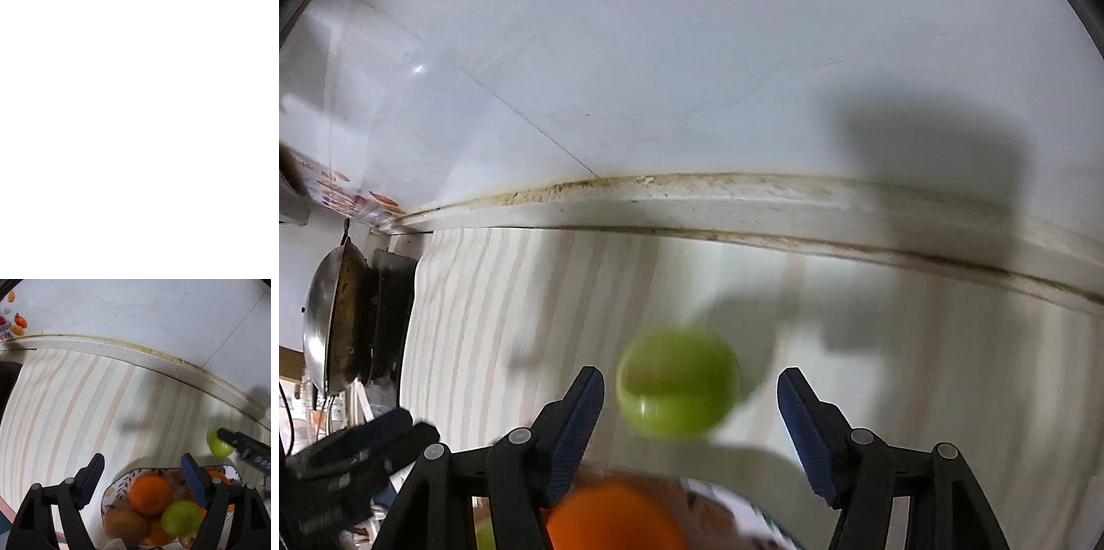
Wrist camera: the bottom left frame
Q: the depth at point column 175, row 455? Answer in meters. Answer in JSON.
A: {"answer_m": 0.204}
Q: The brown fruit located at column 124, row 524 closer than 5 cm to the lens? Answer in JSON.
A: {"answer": false}
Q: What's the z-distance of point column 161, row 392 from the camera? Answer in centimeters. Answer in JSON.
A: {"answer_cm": 22.8}
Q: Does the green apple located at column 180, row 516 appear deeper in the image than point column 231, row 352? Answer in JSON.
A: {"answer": false}
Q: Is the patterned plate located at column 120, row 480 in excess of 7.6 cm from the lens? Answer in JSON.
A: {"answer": true}
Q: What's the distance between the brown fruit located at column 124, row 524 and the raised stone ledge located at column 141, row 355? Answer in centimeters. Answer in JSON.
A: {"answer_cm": 26.0}
